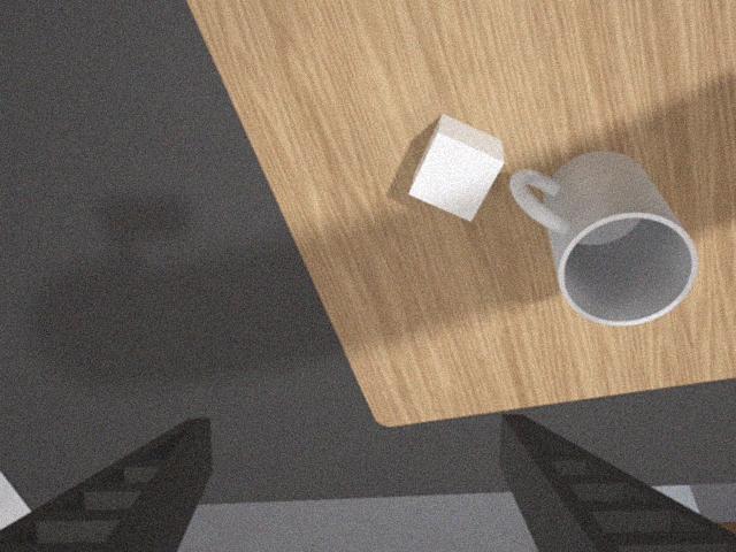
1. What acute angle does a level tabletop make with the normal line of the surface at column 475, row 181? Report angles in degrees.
90°.
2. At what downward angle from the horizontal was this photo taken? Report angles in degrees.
58°.
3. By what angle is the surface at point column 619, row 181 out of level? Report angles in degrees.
90°.
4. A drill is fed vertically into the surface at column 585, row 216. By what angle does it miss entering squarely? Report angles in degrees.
90°.
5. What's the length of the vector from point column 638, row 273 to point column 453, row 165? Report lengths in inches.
6 inches.
